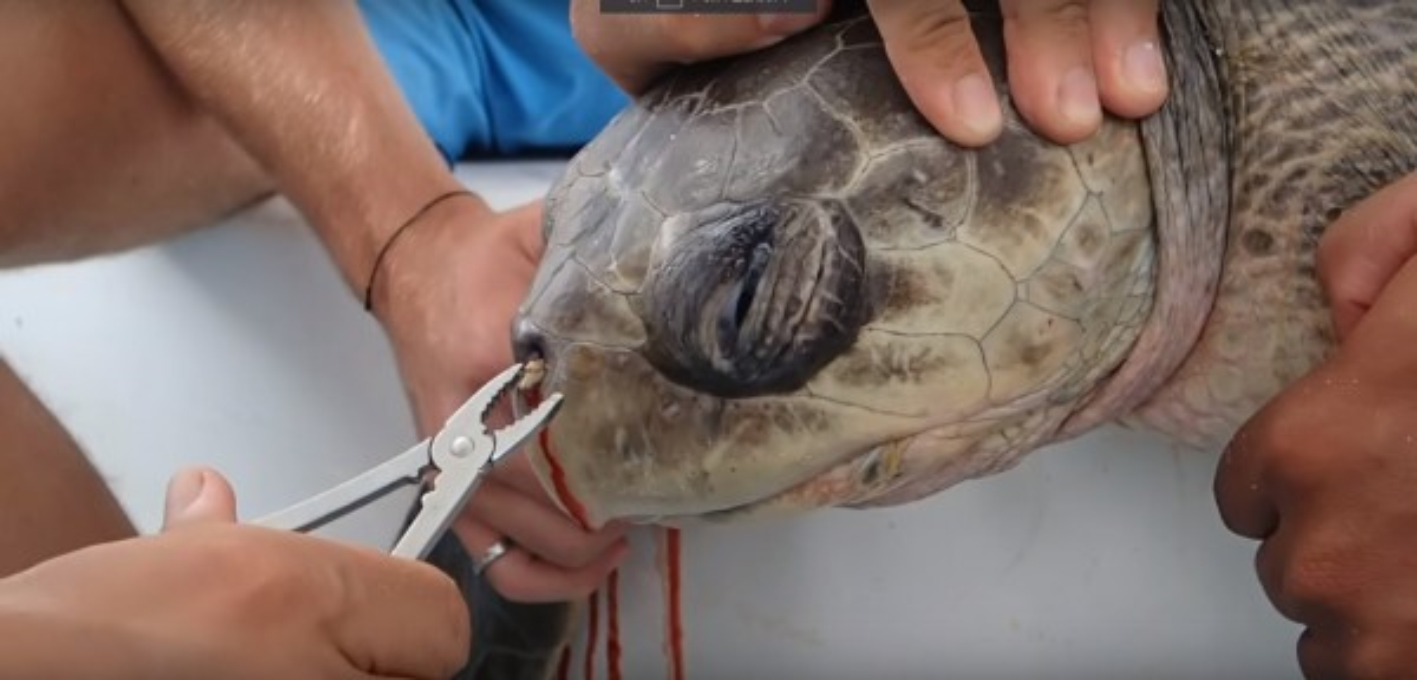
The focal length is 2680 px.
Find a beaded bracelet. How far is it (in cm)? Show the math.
Pixel: (397, 234)
Endpoints: (364, 310), (454, 190)
Apparent span = √((454 - 364)² + (310 - 190)²) = 150 px
True span ≈ 5.4 cm
Depth = focal length × true span / apparent span = 2680 × 5.4 / 150 = 96.5 cm
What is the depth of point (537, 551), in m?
0.900
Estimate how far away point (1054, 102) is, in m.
0.724
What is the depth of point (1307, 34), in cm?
78.5
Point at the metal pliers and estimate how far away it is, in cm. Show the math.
Pixel: (428, 456)
Endpoints: (260, 525), (560, 397)
Apparent span = √((560 - 260)² + (525 - 397)²) = 326 px
True span ≈ 8.7 cm
Depth = focal length × true span / apparent span = 2680 × 8.7 / 326 = 71.5 cm
